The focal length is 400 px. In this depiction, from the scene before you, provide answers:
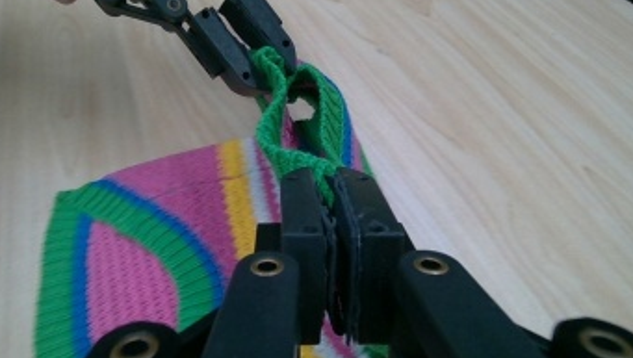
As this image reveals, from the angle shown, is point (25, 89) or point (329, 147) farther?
point (25, 89)

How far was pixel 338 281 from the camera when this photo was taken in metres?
0.089

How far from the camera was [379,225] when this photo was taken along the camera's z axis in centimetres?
8.3

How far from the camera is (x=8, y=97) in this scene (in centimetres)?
26.2

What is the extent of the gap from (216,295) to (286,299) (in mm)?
138

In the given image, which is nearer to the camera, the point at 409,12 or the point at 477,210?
the point at 477,210

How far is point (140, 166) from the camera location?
23.1 cm

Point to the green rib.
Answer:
(292, 149)

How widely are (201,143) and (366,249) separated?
19.0 cm

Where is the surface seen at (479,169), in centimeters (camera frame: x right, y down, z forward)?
(9.8, -0.6, 25.0)

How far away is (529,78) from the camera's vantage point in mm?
304

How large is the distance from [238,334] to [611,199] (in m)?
0.261

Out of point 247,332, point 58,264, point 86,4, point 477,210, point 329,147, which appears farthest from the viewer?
point 86,4

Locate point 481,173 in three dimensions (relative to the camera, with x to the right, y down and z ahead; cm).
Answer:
(9.9, -0.3, 24.9)

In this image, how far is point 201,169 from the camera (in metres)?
0.230

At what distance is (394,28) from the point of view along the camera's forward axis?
32.9 cm

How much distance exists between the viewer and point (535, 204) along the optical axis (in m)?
0.237

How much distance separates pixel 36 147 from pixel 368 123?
0.692ft
